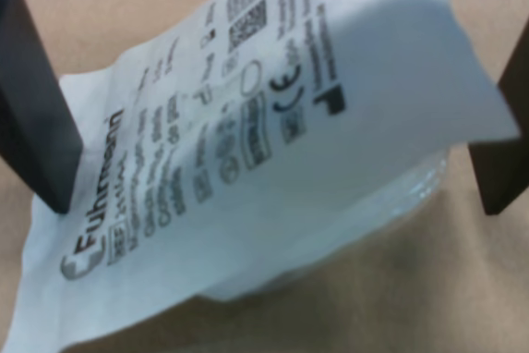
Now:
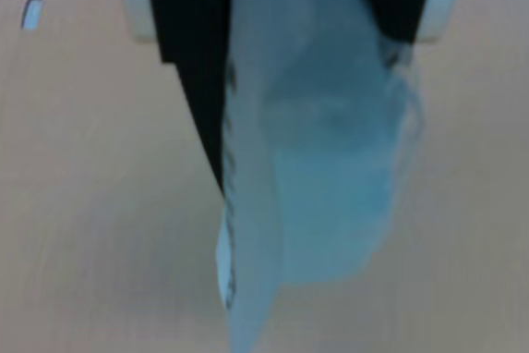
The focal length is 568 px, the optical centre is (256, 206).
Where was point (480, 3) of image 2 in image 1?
out of view
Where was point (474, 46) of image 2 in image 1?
out of view
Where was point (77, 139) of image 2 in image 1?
out of view
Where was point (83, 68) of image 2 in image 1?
out of view
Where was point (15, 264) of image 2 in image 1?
out of view
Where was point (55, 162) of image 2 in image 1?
out of view
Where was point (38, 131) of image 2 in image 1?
out of view
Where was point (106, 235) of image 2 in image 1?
out of view
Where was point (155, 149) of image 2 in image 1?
out of view
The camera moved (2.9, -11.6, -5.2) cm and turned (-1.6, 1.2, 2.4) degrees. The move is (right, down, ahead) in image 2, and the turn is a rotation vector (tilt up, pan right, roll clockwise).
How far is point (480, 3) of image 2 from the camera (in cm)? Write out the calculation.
In image 1: out of view, so can't triangulate
Estimated depth: about 32.8 cm
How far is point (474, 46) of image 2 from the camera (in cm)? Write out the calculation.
In image 1: out of view, so can't triangulate
Estimated depth: about 30.8 cm
